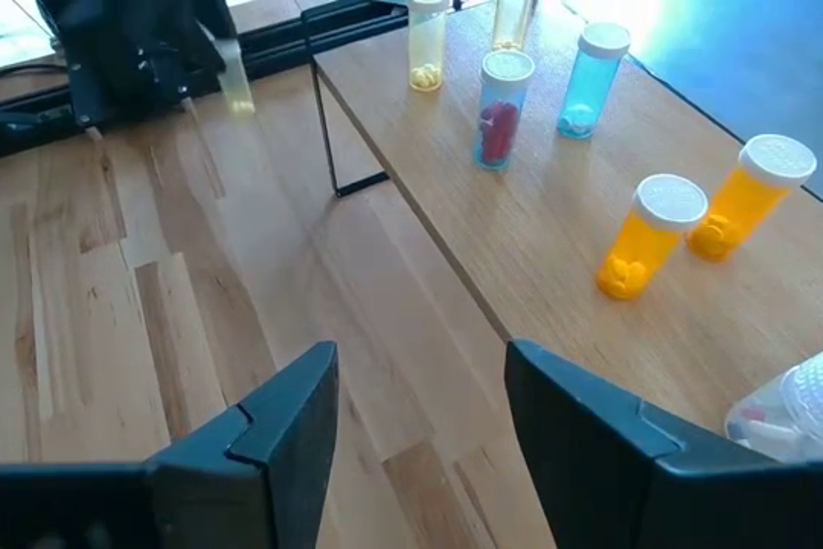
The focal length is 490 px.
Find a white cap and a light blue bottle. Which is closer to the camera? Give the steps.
White cap: at (778, 159), depth ≈ 20.3 cm
Light blue bottle: at (605, 37), depth ≈ 25.7 cm
Compare the depths: 20.3 < 25.7
Closer: white cap
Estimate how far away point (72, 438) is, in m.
0.36
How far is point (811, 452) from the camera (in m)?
0.17
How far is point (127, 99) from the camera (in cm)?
54.6
